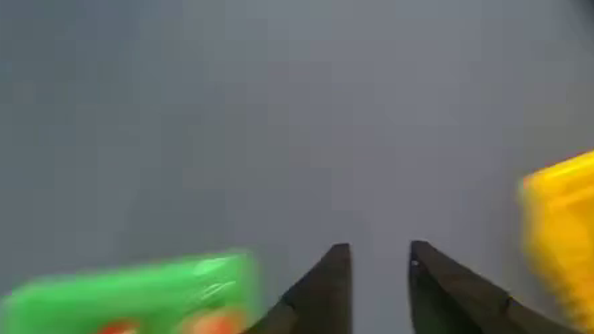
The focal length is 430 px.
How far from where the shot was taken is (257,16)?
1.162 feet

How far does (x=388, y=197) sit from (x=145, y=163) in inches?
6.46

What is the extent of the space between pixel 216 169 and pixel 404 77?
0.473 ft

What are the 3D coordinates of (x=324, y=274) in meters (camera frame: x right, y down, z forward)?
(0.006, 0.021, 0.084)

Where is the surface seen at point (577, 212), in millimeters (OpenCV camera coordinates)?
(147, 23, 212)

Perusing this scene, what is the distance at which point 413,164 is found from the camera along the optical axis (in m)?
0.269

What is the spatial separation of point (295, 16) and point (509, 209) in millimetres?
217

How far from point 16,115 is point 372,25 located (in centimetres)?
27.5

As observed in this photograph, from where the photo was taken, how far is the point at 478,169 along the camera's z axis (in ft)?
0.852

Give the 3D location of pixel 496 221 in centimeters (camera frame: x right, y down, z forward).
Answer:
(11.7, 3.2, 24.2)

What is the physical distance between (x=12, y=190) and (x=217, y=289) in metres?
0.195

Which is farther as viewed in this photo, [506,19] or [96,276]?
[506,19]

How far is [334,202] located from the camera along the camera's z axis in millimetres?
264

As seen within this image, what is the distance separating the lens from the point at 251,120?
0.305 meters

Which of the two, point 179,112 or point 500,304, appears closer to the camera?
point 500,304

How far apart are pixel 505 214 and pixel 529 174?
0.032 metres

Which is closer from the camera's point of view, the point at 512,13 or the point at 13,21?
the point at 512,13

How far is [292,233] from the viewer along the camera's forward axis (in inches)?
10.19

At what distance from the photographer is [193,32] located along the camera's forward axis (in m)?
0.355

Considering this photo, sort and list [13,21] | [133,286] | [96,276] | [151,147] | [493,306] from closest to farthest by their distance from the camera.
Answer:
[493,306]
[133,286]
[96,276]
[151,147]
[13,21]

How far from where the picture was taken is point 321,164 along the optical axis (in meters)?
0.279

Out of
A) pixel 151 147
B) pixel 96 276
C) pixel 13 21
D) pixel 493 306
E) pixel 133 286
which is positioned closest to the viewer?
pixel 493 306

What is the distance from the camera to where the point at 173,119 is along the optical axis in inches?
12.44
